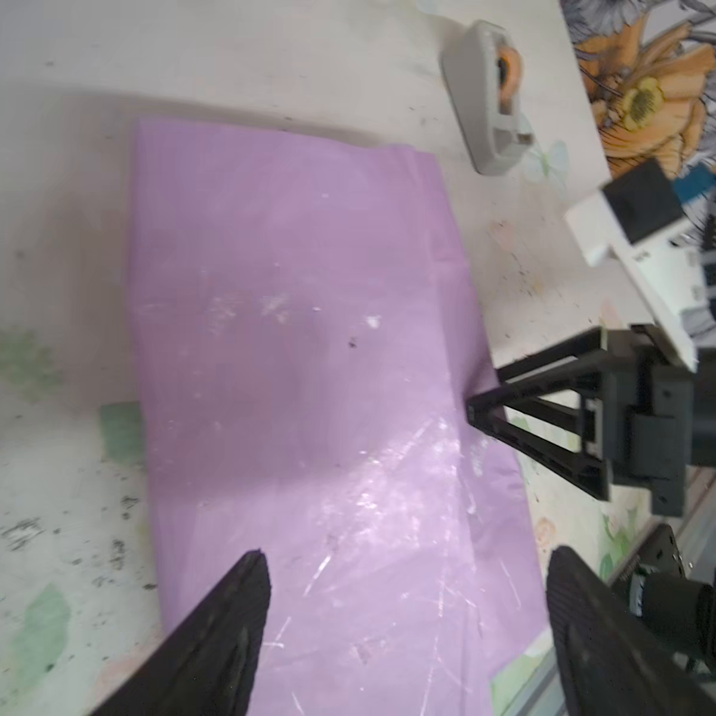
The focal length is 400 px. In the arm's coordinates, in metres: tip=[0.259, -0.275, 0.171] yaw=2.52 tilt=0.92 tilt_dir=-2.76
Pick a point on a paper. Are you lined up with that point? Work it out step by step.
Paper: pixel (287, 340)
Going straight down, the gripper lands at: (277, 530)
Offset right in the image ≈ -0.003 m
Offset up in the image ≈ 0.074 m
Image right, in the arm's axes = (cos(yaw), sin(yaw)) = (cos(2.52), sin(2.52)) = (-0.813, 0.582)
Image up, in the arm's axes = (-sin(yaw), cos(yaw)) = (-0.582, -0.813)
Move = offset right × image right + offset up × image up = -0.003 × (-0.813, 0.582) + 0.074 × (-0.582, -0.813) = (-0.041, -0.062) m
Goal = tip + move = (0.259, -0.275) + (-0.041, -0.062) = (0.218, -0.337) m
Distance to move = √((-0.041)² + (-0.062)²) = 0.074 m
Lined up (within 0.02 m)? 0.074 ≥ 0.02, so no
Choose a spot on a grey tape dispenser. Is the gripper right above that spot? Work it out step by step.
Grey tape dispenser: pixel (491, 93)
Going straight down, the gripper lands at: (277, 530)
Offset right in the image ≈ 0.177 m
Offset up in the image ≈ 0.331 m
Image right, in the arm's axes = (cos(yaw), sin(yaw)) = (cos(2.52), sin(2.52)) = (-0.813, 0.582)
Image up, in the arm's axes = (-sin(yaw), cos(yaw)) = (-0.582, -0.813)
Move = offset right × image right + offset up × image up = 0.177 × (-0.813, 0.582) + 0.331 × (-0.582, -0.813) = (-0.337, -0.166) m
Goal = tip + move = (0.259, -0.275) + (-0.337, -0.166) = (-0.078, -0.441) m
Distance to move = √((-0.337)² + (-0.166)²) = 0.376 m
Lined up (within 0.02 m)? 0.376 ≥ 0.02, so no
